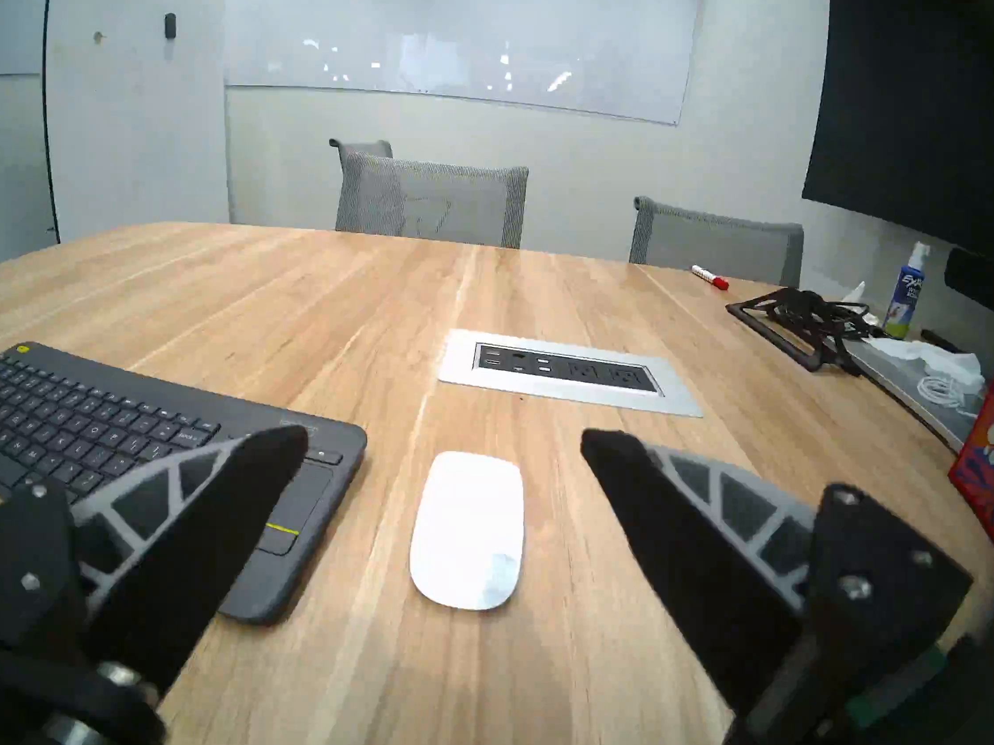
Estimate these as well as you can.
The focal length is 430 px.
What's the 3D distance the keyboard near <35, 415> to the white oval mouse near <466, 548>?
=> 0.305 meters
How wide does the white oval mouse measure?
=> 0.062 meters
